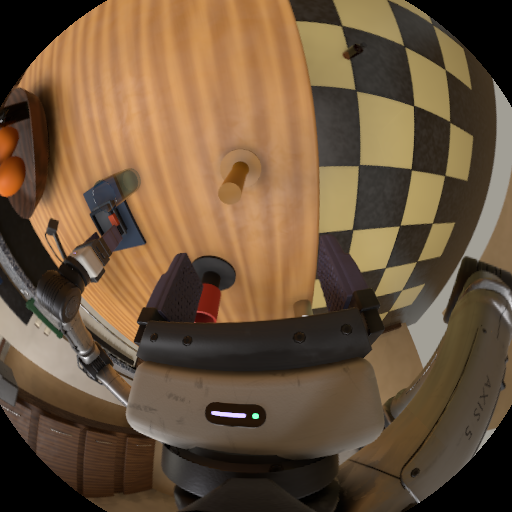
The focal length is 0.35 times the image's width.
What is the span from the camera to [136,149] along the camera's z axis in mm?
235

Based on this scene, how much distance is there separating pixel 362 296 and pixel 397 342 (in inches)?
140.48

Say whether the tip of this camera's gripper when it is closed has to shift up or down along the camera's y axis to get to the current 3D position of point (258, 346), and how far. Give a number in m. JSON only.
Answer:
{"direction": "down", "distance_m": 0.026}

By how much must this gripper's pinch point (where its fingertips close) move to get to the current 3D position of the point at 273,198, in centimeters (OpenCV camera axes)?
(3.2, -10.9, 17.7)

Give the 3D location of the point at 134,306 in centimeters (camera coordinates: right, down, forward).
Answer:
(-47.0, 19.5, 56.1)

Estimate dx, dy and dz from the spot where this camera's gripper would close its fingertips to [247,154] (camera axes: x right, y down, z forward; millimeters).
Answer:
(-12, -166, 119)

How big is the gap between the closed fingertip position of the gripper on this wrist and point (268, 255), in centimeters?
26.2

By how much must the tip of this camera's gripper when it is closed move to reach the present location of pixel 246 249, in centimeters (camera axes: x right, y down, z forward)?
(-1.9, -2.0, 25.1)

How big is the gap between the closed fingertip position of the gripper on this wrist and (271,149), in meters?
0.216

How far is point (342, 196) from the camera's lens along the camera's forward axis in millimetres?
1059

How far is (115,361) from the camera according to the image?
1.059 m

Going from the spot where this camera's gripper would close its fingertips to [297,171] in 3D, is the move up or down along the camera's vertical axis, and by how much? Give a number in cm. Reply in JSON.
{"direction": "up", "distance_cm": 14.9}

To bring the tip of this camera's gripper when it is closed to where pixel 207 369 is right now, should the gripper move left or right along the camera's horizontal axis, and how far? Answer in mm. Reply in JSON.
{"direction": "left", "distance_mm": 17}

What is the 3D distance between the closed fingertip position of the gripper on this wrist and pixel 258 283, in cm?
32.6

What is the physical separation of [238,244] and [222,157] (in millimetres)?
180

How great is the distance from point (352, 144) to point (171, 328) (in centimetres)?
121.5

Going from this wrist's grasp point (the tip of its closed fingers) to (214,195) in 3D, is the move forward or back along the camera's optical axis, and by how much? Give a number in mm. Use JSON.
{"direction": "forward", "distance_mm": 173}

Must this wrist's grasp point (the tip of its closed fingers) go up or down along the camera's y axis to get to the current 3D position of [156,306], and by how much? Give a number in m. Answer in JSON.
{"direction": "down", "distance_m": 0.022}

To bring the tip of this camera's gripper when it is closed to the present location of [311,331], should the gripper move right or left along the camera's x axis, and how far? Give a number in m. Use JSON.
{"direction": "right", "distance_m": 0.021}

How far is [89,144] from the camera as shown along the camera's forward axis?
0.204 m
